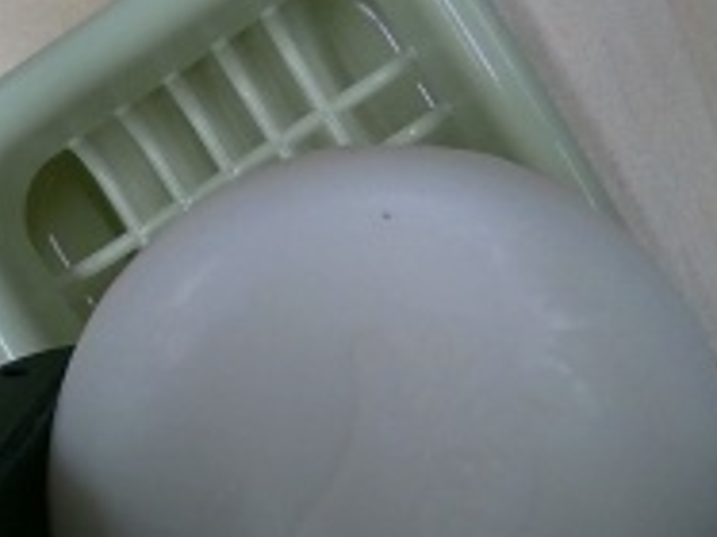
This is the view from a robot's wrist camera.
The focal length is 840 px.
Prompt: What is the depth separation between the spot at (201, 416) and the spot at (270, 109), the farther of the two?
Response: 5.6 cm.

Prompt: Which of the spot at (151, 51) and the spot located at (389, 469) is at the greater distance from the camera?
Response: The spot at (151, 51).

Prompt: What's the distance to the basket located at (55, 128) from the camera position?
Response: 11.7 cm.

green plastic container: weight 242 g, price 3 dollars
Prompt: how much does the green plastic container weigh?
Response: 242 g

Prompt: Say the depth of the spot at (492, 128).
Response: 12.0 cm.

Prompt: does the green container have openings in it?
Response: yes, it has slots with bars across them.

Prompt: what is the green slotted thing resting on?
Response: a beige surface

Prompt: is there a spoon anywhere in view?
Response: no, there's no spoon

